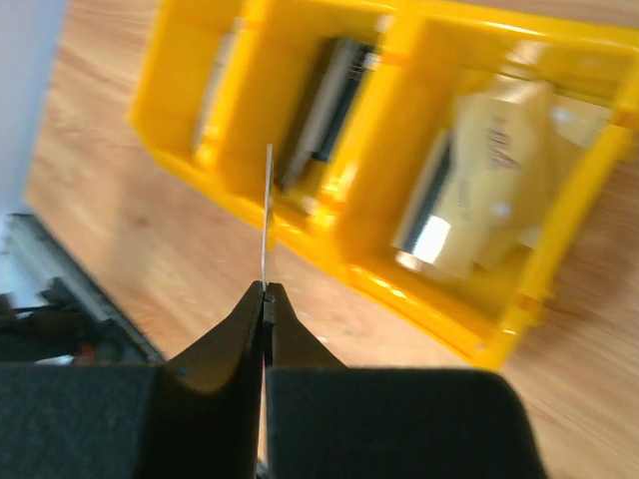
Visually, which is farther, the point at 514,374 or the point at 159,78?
the point at 159,78

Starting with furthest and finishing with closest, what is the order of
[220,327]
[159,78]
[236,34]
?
[236,34] → [159,78] → [220,327]

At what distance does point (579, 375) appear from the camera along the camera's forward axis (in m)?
0.261

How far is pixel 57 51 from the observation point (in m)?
0.641

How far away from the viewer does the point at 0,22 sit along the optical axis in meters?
0.591

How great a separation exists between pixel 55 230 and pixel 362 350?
0.536 m

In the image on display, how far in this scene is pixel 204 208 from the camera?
1.444ft

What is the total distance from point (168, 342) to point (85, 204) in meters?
0.254

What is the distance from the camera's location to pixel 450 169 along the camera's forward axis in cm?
28.8

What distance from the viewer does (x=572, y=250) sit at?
0.865 feet

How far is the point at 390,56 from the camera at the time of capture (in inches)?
9.60

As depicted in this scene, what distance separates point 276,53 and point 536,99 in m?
0.178

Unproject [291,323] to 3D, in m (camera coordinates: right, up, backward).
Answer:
(-0.007, -0.020, -0.103)

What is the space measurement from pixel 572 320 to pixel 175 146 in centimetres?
36.6

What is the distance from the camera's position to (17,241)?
70.0 cm

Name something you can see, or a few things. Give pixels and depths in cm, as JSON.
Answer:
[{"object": "tray", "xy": [424, 299], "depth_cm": 27.0}]

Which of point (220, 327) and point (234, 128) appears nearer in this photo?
point (220, 327)

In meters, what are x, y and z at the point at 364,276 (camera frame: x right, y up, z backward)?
(0.029, -0.025, -0.286)
